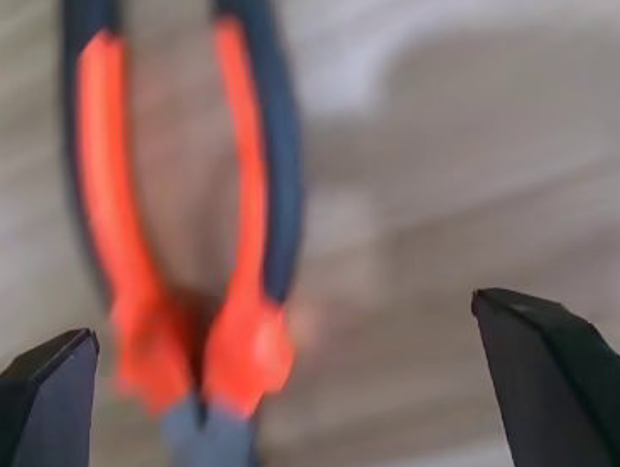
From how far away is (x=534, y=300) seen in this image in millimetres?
121

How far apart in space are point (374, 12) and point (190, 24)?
0.044 m

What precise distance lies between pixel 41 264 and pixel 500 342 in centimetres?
12.3

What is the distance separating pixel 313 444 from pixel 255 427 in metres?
0.016

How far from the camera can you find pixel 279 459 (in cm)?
17.1

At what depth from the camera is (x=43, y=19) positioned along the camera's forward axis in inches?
6.71

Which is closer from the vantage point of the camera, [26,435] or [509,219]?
[26,435]

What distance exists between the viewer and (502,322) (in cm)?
11.7

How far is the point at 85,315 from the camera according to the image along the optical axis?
176mm

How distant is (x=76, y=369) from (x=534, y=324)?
7.4 cm

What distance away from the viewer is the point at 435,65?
0.519 feet

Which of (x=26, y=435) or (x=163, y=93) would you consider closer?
(x=26, y=435)

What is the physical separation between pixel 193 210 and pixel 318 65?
46mm

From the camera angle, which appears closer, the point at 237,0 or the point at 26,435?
the point at 26,435

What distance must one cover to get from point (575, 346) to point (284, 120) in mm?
81

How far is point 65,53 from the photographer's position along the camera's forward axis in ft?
0.505

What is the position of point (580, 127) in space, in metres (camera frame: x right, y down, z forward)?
(0.058, -0.023, 0.155)

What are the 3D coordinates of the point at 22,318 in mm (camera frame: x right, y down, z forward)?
(-81, 24, 180)

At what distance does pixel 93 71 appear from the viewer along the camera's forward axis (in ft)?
0.500

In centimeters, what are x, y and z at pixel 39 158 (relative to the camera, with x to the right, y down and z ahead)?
(-7.3, -2.0, 17.4)

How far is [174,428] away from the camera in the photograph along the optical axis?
0.163 meters
